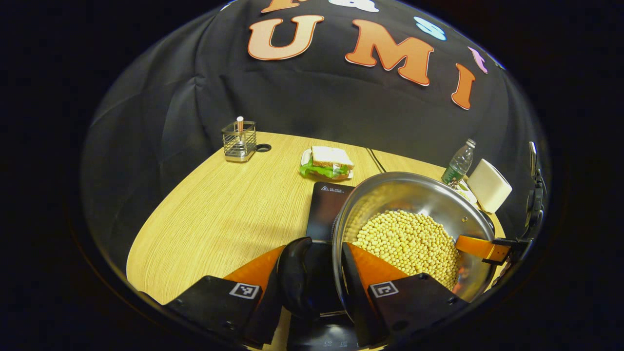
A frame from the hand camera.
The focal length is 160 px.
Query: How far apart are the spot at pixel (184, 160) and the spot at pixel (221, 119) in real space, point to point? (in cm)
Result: It comes to 27.9 cm.
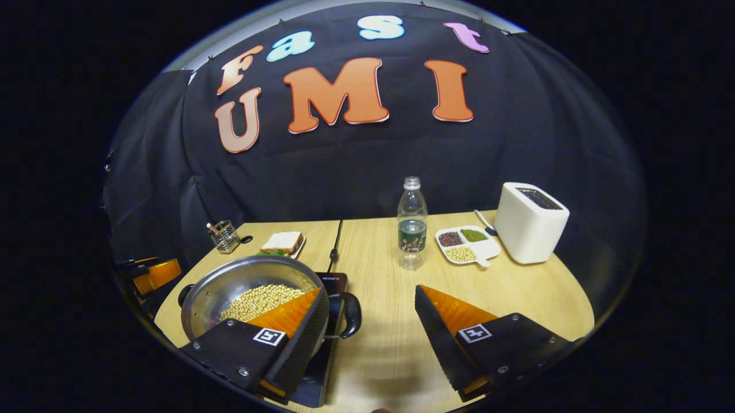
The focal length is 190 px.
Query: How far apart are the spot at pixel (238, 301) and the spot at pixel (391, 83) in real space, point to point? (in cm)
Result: It comes to 77.9 cm.
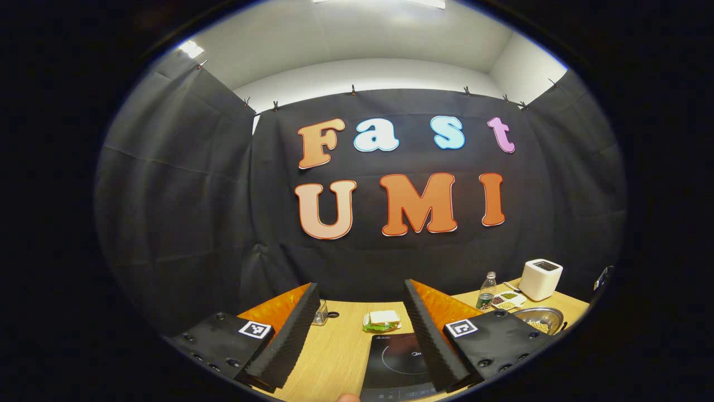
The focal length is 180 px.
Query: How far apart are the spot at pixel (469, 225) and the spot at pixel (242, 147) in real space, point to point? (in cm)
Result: It comes to 123.0 cm.
